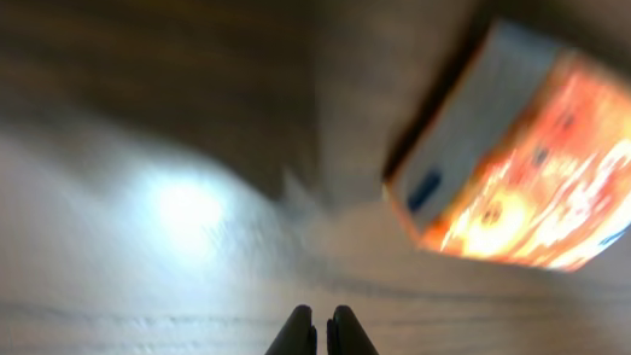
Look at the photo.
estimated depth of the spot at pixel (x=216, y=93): 8.6 centimetres
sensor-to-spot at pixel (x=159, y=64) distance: 8.0 centimetres
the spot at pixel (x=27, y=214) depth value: 8.9 centimetres
